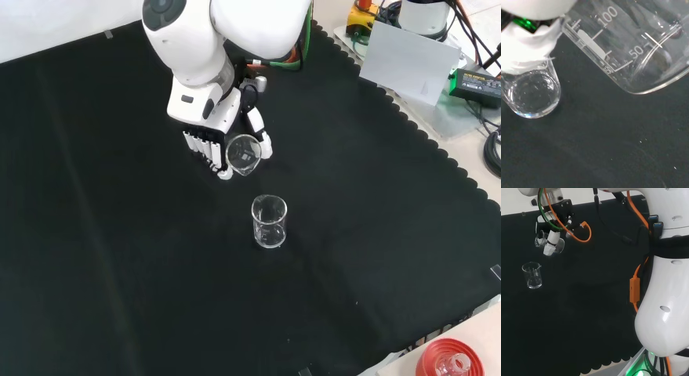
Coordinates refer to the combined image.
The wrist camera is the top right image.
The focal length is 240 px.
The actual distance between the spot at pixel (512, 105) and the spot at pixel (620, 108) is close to 12 cm.
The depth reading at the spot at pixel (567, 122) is 27 cm.
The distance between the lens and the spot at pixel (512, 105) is 25 cm.
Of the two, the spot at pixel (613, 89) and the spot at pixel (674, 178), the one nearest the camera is the spot at pixel (674, 178).
